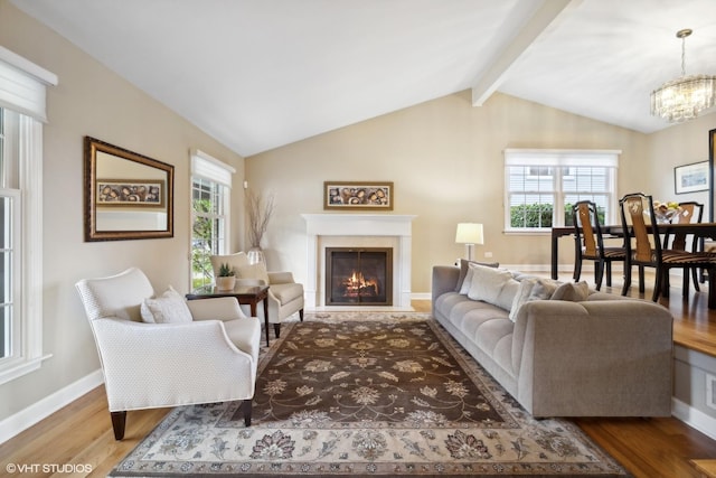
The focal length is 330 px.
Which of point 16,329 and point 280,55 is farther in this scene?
point 280,55

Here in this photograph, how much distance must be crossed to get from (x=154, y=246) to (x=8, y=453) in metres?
1.79

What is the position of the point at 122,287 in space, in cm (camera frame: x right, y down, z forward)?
(-145, 30, 201)

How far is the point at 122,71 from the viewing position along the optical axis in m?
2.55

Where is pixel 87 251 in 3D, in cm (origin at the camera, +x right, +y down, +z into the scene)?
(-190, 9, 229)

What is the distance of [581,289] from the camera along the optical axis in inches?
91.7

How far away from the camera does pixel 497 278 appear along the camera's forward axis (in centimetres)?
325

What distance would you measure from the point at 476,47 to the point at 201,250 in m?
4.23

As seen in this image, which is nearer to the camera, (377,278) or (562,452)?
(562,452)

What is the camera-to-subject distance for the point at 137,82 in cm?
274

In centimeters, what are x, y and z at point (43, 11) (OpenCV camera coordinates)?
(-180, -130, 186)

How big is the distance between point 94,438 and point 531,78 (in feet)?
19.9

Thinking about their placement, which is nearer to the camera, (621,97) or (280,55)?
(280,55)

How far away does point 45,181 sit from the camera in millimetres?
1987

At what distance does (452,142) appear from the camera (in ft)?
17.9

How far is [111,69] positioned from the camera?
2500 mm

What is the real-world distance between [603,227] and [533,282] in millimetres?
2063

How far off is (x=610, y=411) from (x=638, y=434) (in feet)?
0.49

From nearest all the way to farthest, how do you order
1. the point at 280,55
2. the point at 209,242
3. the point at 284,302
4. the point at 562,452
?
the point at 562,452 → the point at 280,55 → the point at 284,302 → the point at 209,242

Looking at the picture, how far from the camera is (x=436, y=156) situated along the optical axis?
17.9ft

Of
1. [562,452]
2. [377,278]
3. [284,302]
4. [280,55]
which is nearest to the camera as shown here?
[562,452]

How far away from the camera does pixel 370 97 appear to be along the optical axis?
14.8 feet

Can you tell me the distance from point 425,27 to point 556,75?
2546 mm
